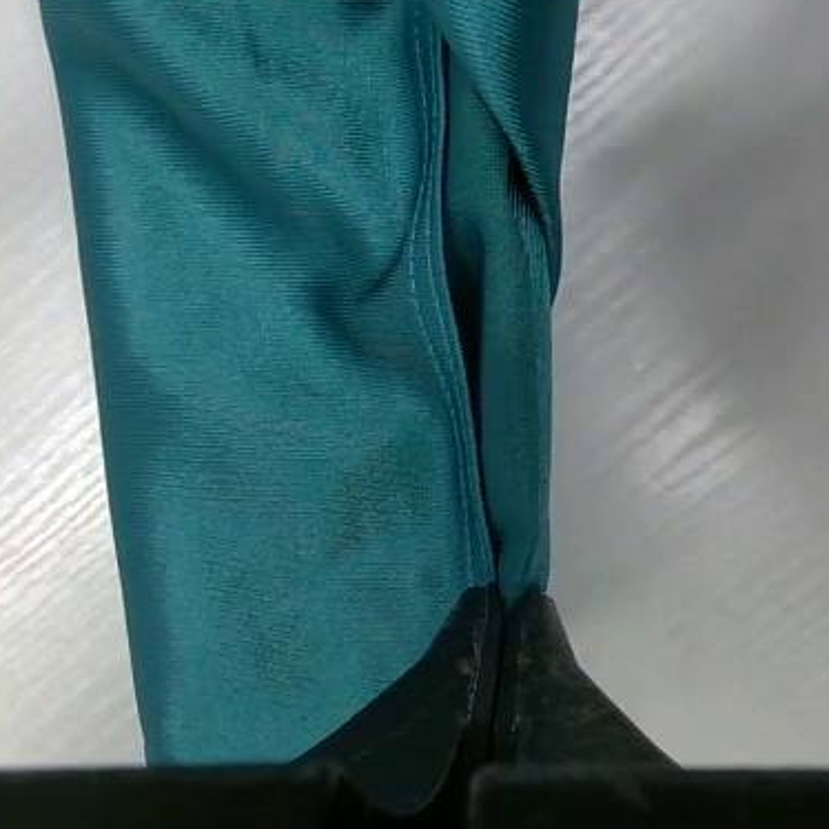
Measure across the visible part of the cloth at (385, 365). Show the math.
Physical span ≈ 8.2 cm
Opposite edges: (96, 365), (548, 365)
Span in pixels = 548 − 96 = 452 px
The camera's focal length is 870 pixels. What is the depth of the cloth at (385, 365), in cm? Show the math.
Depth = focal length × physical span ÷ span in pixels = 870 × 8.2 ÷ 452 = 15.8 cm
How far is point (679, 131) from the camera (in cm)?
16.2
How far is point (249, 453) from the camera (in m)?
0.16
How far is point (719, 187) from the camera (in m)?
0.17
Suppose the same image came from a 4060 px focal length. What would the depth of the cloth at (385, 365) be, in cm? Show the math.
Depth = focal length × physical span ÷ span in pixels = 4060 × 8.2 ÷ 452 = 73.7 cm
